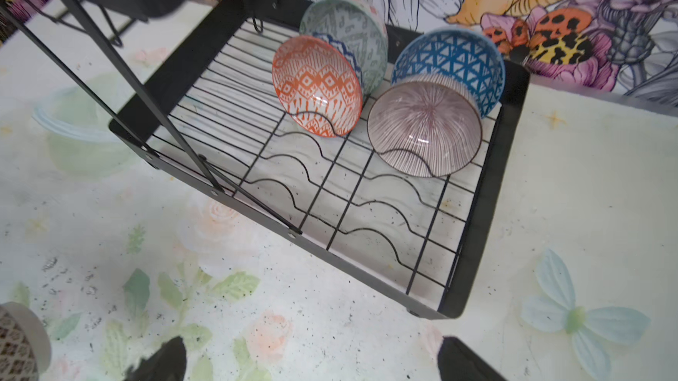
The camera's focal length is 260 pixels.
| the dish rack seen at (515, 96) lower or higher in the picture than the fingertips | higher |
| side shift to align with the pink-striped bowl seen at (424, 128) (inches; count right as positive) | 5 |
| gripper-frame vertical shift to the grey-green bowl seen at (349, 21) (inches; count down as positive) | -5 |
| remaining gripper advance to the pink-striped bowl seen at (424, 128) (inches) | 10 |
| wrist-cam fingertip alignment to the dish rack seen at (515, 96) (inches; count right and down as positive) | (9, -2) |
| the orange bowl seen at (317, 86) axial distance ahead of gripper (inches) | 12 |
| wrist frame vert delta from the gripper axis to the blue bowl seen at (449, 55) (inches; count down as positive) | -4 |
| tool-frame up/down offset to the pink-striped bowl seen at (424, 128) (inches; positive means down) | -1 |
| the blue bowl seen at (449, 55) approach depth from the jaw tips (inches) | 11 |
